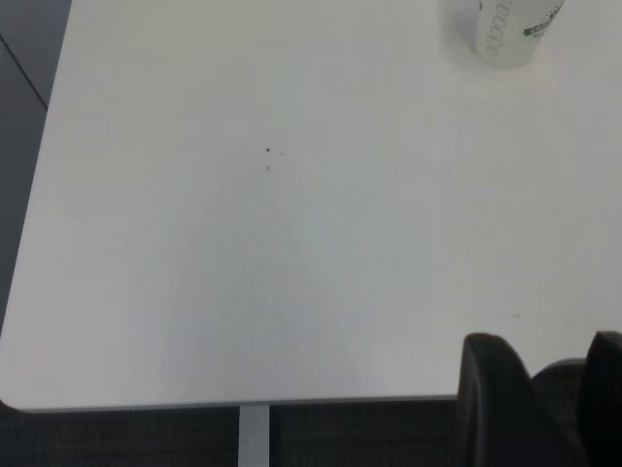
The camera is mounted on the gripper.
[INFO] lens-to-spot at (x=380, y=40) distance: 621 millimeters
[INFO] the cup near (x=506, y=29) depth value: 572 millimeters
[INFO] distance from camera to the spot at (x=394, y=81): 599 millimeters
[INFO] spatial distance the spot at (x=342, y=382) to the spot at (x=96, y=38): 442 millimeters
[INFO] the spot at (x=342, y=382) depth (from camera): 473 millimeters
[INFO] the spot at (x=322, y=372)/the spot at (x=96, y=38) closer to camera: The spot at (x=322, y=372)
